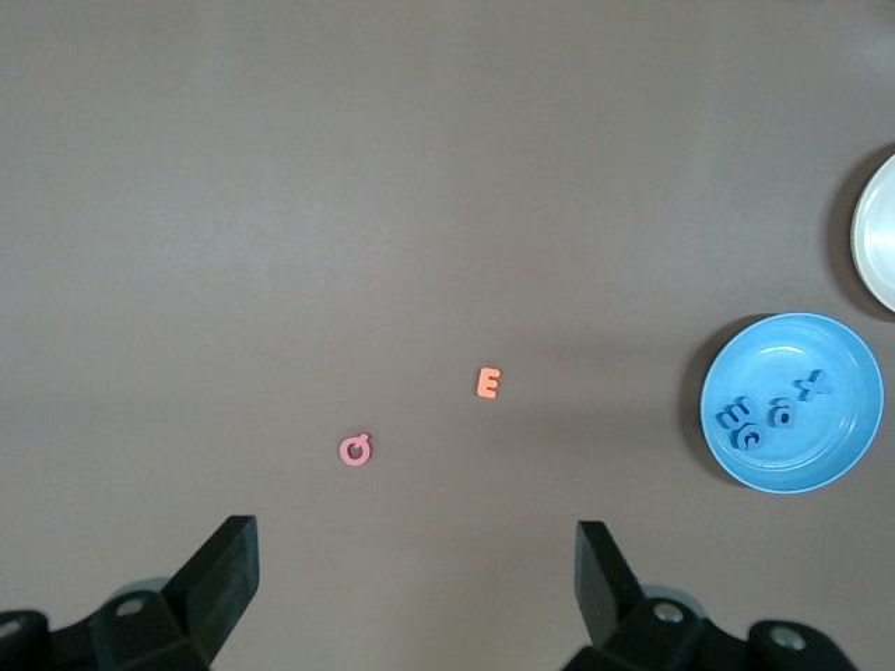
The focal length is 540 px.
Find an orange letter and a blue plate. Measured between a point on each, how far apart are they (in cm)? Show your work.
Orange letter: at (490, 376), depth ~ 58.5 cm
Blue plate: at (790, 408), depth ~ 59.1 cm
Gap in the image plane ~ 33.3 cm
Depth gap = 59.1 - 58.5 = 0.6 cm
Distance = sqrt(gap in the image plane**2 + depth gap**2) = sqrt(33.3**2 + 0.6**2) = 33.3 cm
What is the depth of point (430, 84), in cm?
55.9
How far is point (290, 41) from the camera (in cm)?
55.2
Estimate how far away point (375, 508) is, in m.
0.607
